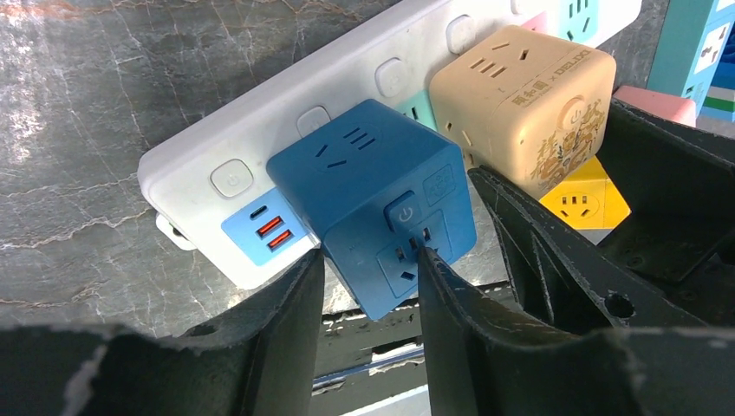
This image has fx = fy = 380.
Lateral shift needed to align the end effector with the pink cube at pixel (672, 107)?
Approximately 0.234 m to the right.
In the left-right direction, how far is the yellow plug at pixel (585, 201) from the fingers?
From here, 0.151 m to the right.
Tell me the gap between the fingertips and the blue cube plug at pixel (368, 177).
Distance is 0.034 m.
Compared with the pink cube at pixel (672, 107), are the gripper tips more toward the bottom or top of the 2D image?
The gripper tips are closer to the bottom edge than the pink cube at pixel (672, 107).
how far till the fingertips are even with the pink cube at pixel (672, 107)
0.161 m forward.
